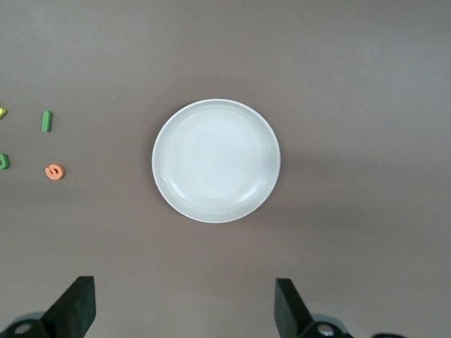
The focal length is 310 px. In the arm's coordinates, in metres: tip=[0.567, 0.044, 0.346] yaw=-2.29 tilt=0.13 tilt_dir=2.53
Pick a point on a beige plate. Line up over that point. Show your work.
Beige plate: at (215, 161)
Where the gripper would land: (196, 160)
Error right in the picture ≈ 0.033 m
Error up in the picture ≈ -0.001 m
Picture right, in the arm's axes = (cos(yaw), sin(yaw)) = (cos(-2.29), sin(-2.29)) = (-0.659, -0.752)
Picture up, in the arm's axes = (-sin(yaw), cos(yaw)) = (0.752, -0.659)
Move = error right × picture right + error up × picture up = 0.033 × (-0.659, -0.752) + (-0.001) × (0.752, -0.659) = (-0.022, -0.024) m
Goal = tip + move = (0.567, 0.044) + (-0.022, -0.024) = (0.545, 0.020) m
Distance to move = √((-0.022)² + (-0.024)²) = 0.033 m
Lined up before the move (within 0.02 m)? 0.033 ≥ 0.02, so no
